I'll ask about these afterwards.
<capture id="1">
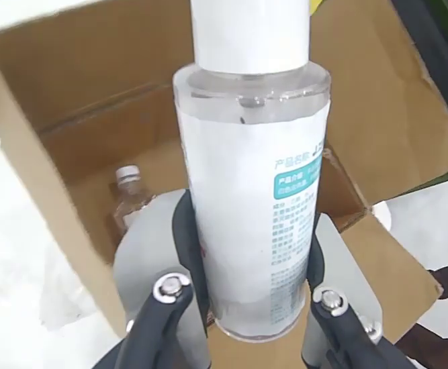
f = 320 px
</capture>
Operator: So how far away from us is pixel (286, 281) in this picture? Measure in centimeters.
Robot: Estimated at 10.8 cm.
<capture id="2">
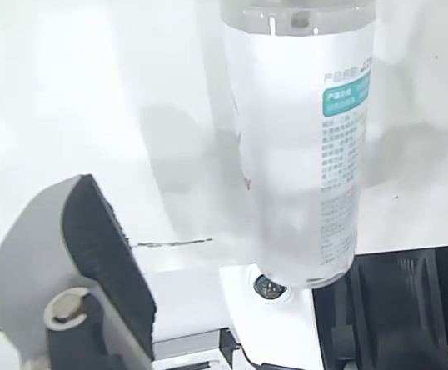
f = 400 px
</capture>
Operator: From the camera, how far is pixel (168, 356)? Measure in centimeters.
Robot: 125.8 cm or so.
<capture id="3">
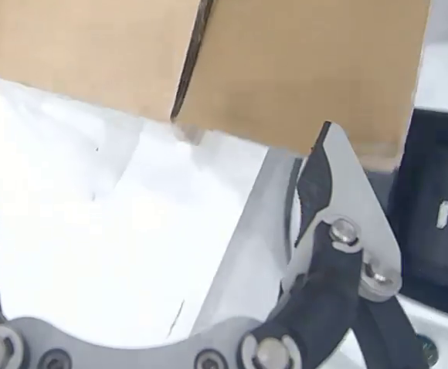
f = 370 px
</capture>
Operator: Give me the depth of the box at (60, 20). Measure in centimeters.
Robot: Maybe 23.0 cm.
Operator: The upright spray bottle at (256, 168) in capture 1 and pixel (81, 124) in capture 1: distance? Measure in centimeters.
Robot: They're about 29.5 cm apart.
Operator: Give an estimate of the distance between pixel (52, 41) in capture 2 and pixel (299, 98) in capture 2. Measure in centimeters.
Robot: Best guess: 8.1 cm.
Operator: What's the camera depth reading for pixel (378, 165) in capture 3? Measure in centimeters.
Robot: That's 18.3 cm.
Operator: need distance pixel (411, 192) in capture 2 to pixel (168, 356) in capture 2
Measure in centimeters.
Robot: Somewhere around 124.1 cm.
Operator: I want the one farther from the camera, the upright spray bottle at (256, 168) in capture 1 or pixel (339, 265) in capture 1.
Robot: Pixel (339, 265) in capture 1 sits farther back.
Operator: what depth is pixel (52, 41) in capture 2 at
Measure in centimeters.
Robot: About 13.1 cm from the camera.
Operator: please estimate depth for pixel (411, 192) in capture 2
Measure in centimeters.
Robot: Estimated at 15.8 cm.
